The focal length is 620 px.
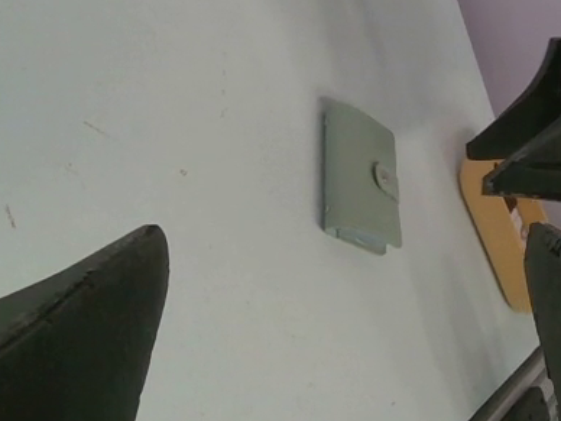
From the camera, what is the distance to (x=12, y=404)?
0.287 feet

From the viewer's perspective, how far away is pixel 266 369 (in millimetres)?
383

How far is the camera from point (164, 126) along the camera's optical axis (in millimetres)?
371

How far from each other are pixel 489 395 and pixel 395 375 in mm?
154

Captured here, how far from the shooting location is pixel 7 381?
3.40 inches

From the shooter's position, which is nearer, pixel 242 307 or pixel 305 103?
pixel 242 307

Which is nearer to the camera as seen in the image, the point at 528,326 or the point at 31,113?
the point at 31,113

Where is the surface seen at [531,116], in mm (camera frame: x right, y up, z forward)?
(207, 77, 489)

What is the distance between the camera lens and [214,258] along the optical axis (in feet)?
1.231

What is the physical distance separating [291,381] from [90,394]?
296 millimetres

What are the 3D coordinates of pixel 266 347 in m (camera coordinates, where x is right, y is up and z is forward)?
(-0.007, -0.083, 0.387)

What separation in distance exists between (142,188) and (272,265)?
4.06 inches

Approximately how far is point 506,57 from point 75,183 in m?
0.656

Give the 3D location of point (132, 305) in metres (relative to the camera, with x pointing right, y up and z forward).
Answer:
(-0.029, -0.019, 0.130)

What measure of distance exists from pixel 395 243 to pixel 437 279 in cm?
9.9

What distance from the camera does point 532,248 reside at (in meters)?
0.138

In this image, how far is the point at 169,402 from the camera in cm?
33.1

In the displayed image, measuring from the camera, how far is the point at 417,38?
0.654 metres

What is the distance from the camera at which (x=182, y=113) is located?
1.257 feet

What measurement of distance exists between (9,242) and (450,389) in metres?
0.380

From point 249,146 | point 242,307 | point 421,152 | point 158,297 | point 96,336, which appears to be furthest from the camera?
point 421,152

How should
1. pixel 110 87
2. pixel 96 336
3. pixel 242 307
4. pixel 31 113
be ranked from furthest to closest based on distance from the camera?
pixel 242 307 → pixel 110 87 → pixel 31 113 → pixel 96 336

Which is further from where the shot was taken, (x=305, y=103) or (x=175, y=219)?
(x=305, y=103)
